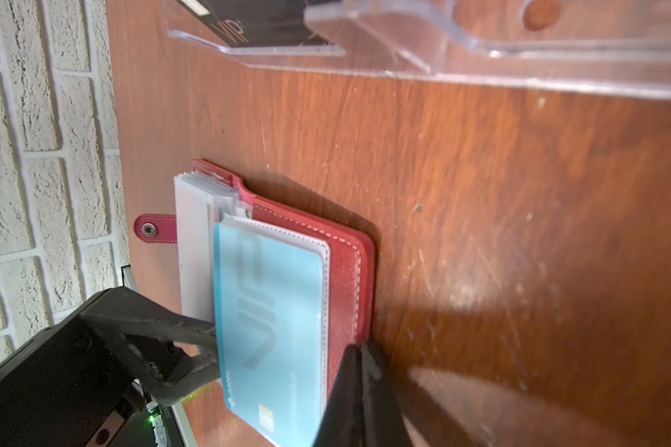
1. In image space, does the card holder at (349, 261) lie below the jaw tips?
no
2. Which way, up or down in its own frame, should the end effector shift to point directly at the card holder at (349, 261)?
up
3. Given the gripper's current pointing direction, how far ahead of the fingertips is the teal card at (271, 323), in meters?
about 0.019 m
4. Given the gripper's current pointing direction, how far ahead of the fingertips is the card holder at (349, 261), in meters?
about 0.008 m
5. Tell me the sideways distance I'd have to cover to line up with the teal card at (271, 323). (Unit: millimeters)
left 32 mm
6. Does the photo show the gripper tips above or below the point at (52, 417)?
above
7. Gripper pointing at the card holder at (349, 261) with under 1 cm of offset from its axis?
no
